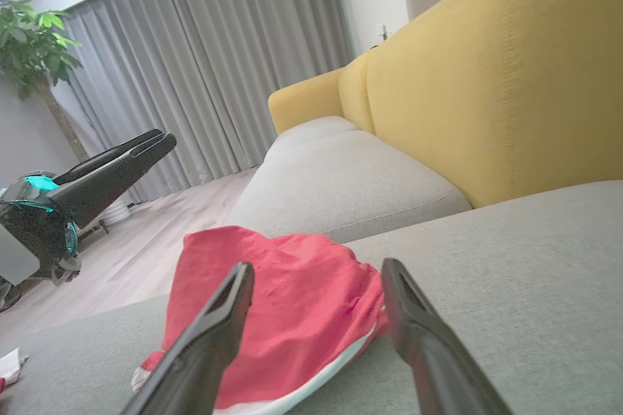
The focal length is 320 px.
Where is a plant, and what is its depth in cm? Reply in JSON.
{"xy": [19, 36], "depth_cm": 221.3}
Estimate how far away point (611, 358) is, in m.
0.18
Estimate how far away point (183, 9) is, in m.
2.98
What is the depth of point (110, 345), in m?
0.37
